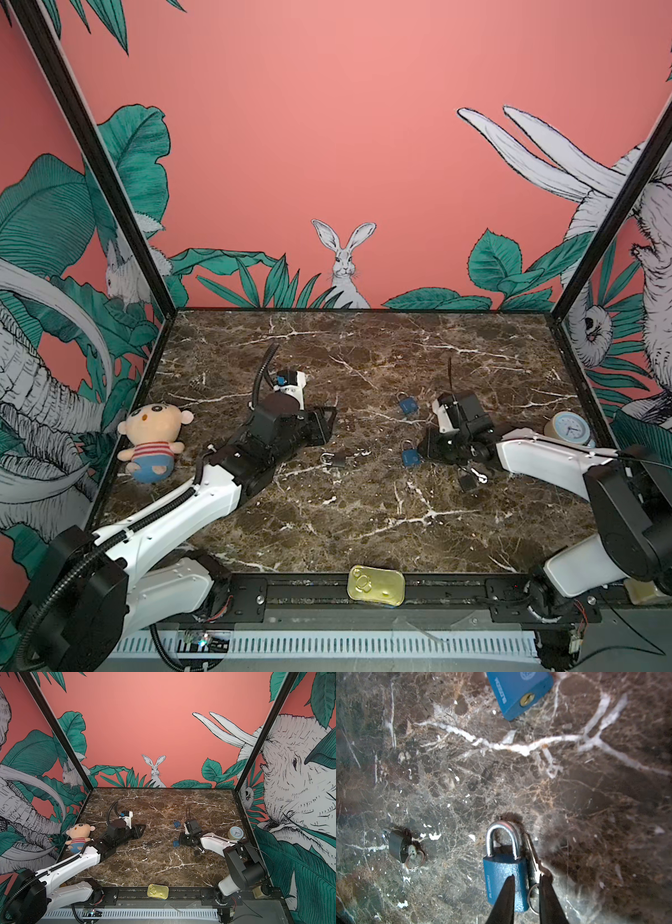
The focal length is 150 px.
jaw tips to the silver key at x=531, y=862 forward along the gripper's axis: 2.0 cm
sideways offset of the silver key at x=531, y=862 from fingertips: 0.6 cm to the right
